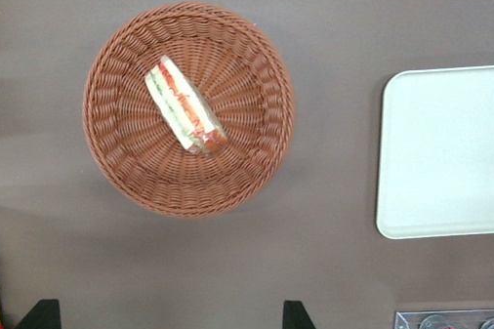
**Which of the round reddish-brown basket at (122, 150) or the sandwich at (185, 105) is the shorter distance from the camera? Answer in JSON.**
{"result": "sandwich"}

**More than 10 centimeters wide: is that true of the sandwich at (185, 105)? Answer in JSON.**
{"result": false}

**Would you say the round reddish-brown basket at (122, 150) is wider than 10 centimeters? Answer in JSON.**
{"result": true}

